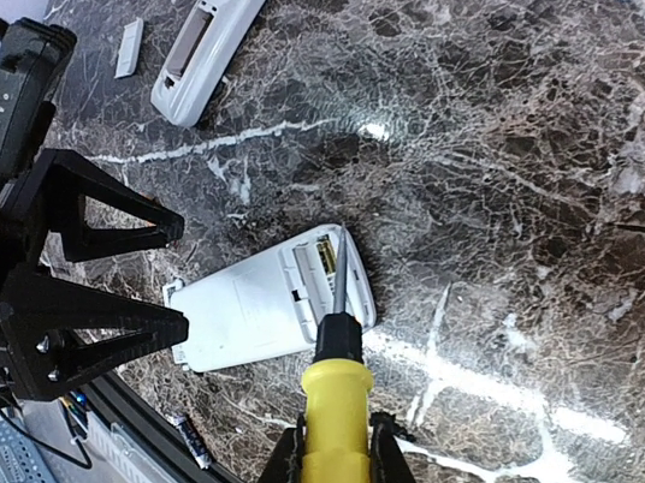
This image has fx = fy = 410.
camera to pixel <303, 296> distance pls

19.3cm

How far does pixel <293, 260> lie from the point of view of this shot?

19.5cm

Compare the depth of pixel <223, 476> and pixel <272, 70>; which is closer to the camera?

Pixel <272, 70>

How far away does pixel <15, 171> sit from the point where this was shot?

12.1cm

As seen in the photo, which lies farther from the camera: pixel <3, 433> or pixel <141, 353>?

Pixel <3, 433>

